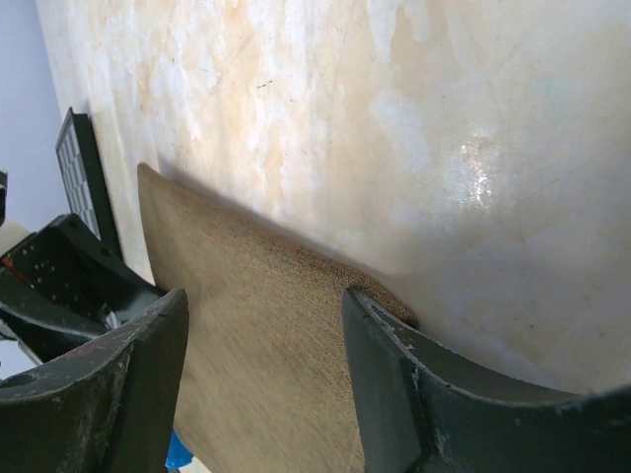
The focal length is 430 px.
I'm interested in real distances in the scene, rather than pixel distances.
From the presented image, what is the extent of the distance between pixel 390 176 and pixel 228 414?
224mm

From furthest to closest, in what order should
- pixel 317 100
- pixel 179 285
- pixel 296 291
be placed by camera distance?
pixel 179 285, pixel 296 291, pixel 317 100

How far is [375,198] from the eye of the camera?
0.438 feet

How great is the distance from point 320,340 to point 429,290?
0.196 feet

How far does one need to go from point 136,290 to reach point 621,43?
1.050 ft

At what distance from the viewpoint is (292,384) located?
0.652ft

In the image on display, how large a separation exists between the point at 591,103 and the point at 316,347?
0.405ft

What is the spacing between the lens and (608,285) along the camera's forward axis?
0.087 metres

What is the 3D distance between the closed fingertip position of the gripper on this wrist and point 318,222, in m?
0.035

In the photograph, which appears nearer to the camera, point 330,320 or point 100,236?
point 330,320

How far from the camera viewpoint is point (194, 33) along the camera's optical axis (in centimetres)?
21.1

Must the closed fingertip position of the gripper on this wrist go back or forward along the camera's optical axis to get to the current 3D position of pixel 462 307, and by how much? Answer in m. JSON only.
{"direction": "back", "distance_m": 0.032}

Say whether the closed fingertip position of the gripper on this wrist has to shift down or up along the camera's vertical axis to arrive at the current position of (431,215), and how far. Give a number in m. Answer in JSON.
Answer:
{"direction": "up", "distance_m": 0.027}

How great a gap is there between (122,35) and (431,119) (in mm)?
299

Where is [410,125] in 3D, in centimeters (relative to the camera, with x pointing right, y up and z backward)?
(2.5, 3.0, -11.7)

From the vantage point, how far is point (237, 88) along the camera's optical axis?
188 mm

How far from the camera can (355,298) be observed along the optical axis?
5.35 inches

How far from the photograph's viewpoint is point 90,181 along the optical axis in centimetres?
49.6

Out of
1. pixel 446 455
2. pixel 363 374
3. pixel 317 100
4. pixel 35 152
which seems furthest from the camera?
pixel 35 152

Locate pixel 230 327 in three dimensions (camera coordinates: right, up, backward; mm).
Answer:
(-50, -53, -244)

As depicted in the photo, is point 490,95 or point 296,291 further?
point 296,291

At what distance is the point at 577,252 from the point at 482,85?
0.041 m

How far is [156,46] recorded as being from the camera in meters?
0.259

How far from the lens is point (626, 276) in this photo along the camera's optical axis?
84 millimetres

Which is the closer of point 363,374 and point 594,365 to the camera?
point 594,365

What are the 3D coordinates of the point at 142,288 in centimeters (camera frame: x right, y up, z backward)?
(-13.5, -4.0, -32.1)

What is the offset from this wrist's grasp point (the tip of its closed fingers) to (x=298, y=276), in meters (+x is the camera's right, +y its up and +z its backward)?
(0.010, 0.006, -0.023)
